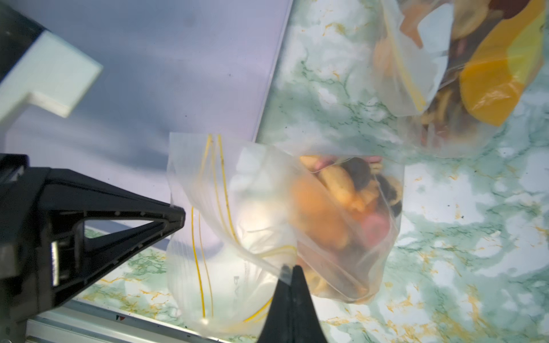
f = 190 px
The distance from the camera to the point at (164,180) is 215 millimetres.
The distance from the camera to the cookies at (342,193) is 187 millimetres.
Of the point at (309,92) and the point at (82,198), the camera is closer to the point at (82,198).
